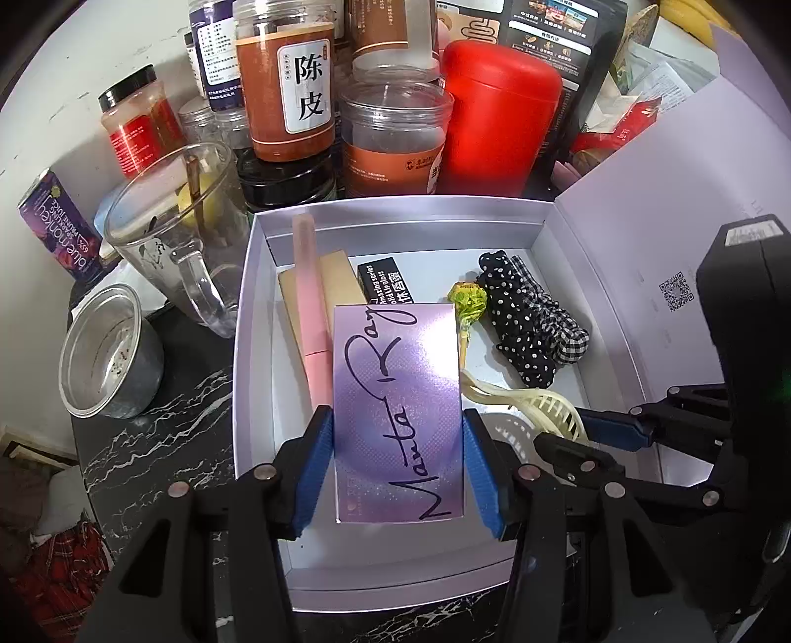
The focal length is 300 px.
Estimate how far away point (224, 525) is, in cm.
6.1
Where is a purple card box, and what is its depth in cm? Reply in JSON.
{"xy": [399, 467], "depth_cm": 10.7}
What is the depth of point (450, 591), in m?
0.096
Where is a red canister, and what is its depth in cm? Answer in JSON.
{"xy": [506, 94], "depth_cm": 15.6}
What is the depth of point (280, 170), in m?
0.167
